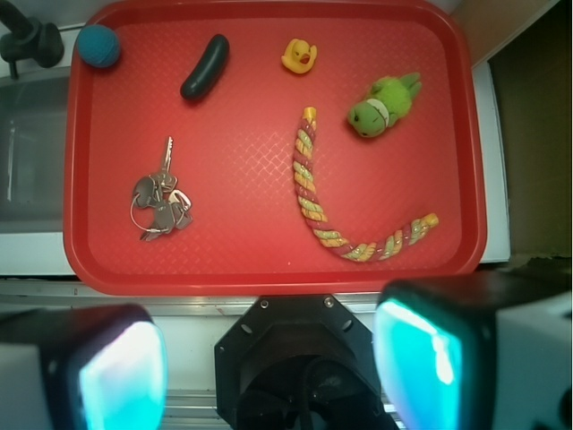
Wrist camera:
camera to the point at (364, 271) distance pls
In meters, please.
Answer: approx. 0.282 m
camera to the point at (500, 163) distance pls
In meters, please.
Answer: approx. 0.304 m
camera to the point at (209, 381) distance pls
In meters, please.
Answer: approx. 0.275 m
